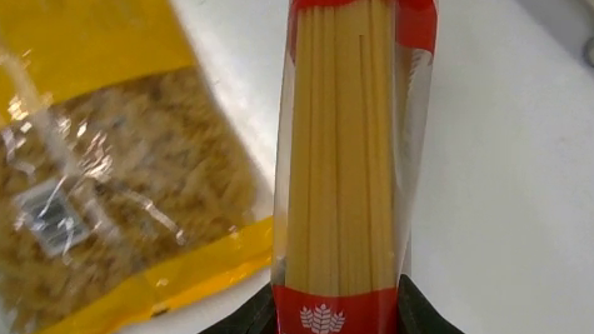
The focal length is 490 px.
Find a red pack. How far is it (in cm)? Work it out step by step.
Position in the image: (364, 6)
Endpoints: (275, 211), (407, 225)
Span in the image = √((407 − 275)² + (225 − 211)²) = 133 px
Physical span ≈ 3.6 cm
Distance from the camera = focal length × physical span ÷ span in the image = 490 × 3.6 ÷ 133 = 13.3 cm
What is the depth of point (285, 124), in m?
0.13
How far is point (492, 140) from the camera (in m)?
0.36
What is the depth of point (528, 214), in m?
0.36
